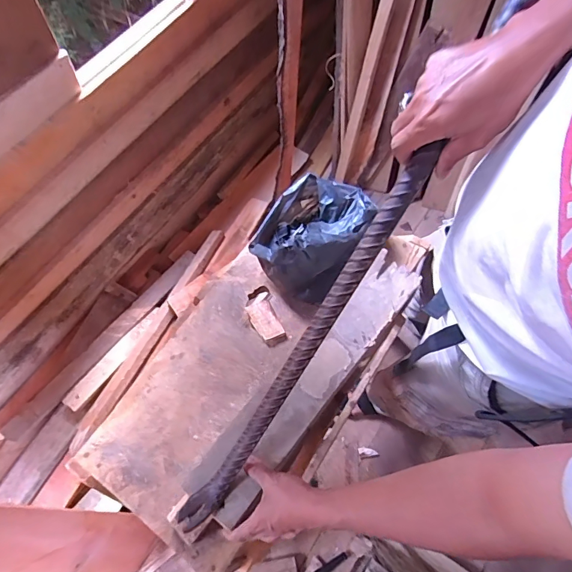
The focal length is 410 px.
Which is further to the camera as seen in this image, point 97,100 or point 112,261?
point 112,261

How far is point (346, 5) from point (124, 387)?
4.077ft

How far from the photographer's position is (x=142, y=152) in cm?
116.0

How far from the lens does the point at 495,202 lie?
0.35 meters

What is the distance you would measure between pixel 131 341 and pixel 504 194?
45.38 inches

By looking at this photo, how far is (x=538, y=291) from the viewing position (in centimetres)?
30.6

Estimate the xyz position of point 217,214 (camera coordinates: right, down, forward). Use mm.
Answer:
(-250, -261, 1499)

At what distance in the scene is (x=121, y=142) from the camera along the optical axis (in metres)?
1.07

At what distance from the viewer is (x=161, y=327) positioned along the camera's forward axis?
1.26 metres

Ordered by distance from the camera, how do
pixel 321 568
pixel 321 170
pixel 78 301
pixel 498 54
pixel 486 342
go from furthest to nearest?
1. pixel 321 170
2. pixel 78 301
3. pixel 321 568
4. pixel 486 342
5. pixel 498 54

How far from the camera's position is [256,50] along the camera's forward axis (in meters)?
1.31

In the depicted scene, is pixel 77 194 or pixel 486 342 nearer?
pixel 486 342

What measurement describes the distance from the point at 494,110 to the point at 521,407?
34.1 centimetres

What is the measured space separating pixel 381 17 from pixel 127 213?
2.943 feet

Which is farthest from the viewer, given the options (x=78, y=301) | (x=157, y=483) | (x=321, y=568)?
(x=78, y=301)

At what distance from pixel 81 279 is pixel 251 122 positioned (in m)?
0.81

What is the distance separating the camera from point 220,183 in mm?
1569

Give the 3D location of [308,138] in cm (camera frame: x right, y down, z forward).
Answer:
(9.3, -61.0, 170.6)

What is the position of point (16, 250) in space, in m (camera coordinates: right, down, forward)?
(-0.634, -0.083, 0.971)

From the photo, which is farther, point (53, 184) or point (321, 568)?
point (321, 568)

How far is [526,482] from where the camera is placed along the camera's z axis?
0.32 meters

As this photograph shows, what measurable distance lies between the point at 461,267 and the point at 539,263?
10.7 centimetres

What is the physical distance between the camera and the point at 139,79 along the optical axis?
100.2 centimetres
